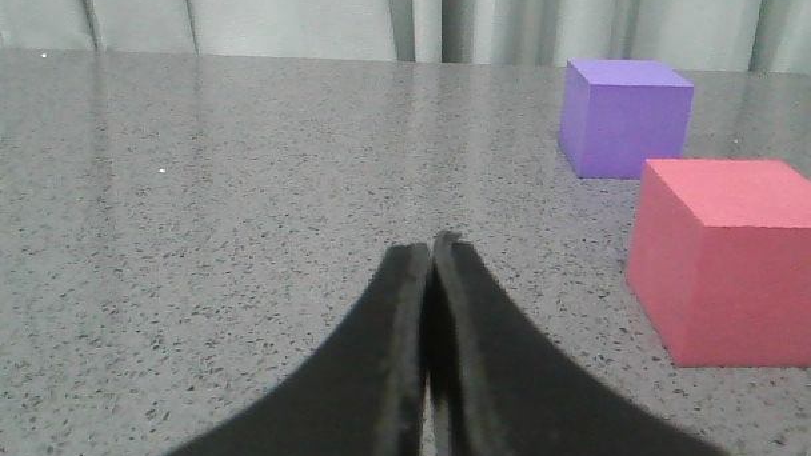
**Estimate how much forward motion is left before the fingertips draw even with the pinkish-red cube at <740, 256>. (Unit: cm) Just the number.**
10.0

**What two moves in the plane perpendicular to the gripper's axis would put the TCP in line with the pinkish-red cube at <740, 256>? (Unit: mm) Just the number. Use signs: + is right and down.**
109, 47

